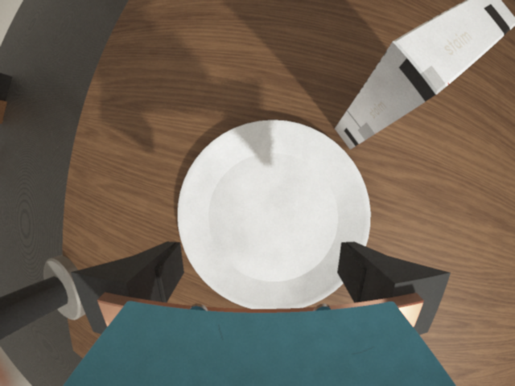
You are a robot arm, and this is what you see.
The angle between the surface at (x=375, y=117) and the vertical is 0 deg.
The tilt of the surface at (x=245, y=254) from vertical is 90 deg.
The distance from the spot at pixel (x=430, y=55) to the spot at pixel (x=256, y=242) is 17 centimetres.
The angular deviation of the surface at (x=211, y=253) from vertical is 68 deg.
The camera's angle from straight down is 10 deg.
